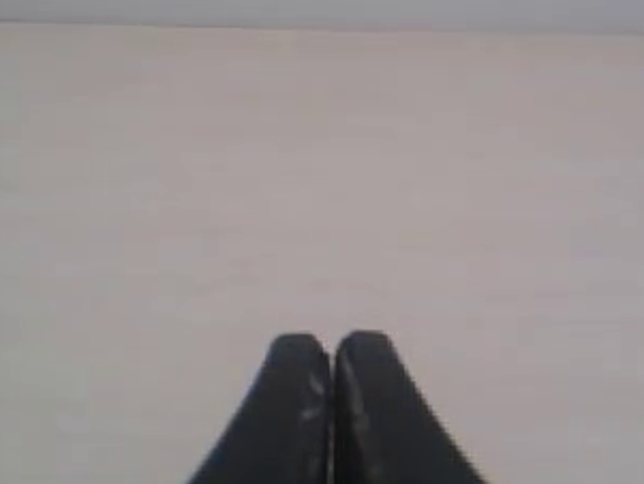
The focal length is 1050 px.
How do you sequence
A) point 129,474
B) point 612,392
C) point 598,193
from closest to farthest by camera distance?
point 129,474
point 612,392
point 598,193

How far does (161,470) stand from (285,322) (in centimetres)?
8.7

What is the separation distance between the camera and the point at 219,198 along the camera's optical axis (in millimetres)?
512

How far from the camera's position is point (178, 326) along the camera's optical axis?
43.7cm

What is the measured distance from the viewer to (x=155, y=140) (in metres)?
0.555

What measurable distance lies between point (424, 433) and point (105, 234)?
0.404 m

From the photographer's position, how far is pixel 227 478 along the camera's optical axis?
8.8cm

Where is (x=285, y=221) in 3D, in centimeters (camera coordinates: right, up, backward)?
(-1.7, 1.0, -49.8)

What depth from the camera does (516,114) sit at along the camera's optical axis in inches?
23.12

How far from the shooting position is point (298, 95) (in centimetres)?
60.0

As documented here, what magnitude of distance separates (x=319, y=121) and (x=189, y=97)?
0.079m

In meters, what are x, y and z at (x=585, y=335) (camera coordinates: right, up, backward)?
(0.107, -0.037, -0.438)

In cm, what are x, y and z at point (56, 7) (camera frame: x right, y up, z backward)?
(-17.0, 15.0, -66.6)

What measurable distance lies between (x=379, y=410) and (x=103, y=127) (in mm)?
489

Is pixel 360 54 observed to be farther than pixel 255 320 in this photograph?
Yes

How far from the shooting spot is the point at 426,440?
9.5 centimetres

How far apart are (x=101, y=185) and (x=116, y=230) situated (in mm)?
41

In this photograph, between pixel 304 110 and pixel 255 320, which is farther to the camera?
pixel 304 110

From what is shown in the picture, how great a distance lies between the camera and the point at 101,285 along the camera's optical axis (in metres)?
0.456

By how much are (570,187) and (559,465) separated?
0.183m

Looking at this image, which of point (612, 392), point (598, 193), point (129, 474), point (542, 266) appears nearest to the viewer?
point (129, 474)

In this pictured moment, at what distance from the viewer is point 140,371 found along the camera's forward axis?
1.361ft

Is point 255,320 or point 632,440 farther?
point 255,320
